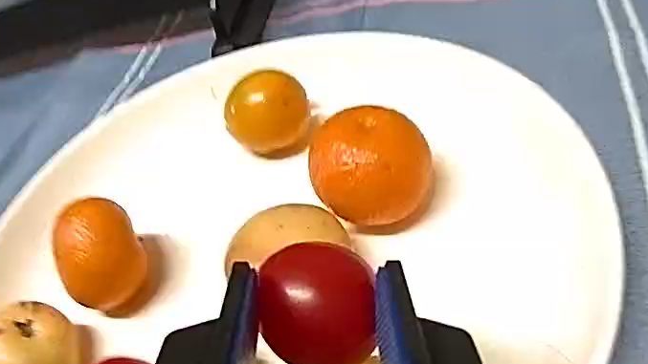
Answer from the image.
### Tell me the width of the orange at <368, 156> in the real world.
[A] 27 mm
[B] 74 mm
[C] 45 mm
[C]

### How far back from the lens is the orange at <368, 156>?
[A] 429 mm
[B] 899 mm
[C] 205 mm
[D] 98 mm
[C]

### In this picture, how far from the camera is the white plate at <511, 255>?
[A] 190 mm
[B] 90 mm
[A]

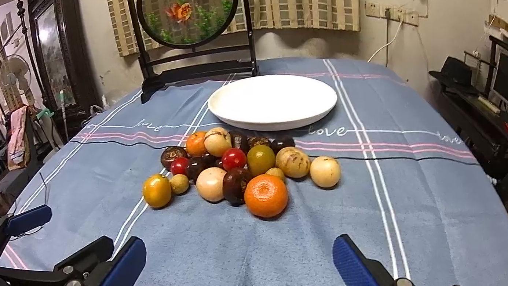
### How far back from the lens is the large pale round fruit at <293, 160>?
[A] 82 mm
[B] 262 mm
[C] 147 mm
[B]

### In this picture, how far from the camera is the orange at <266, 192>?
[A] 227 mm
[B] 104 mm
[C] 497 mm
[A]

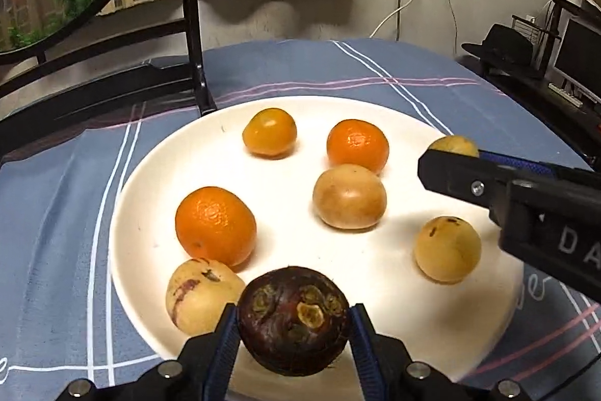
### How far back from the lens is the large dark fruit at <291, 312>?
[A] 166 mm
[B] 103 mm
[B]

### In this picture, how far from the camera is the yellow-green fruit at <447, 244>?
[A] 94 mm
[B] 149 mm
[B]

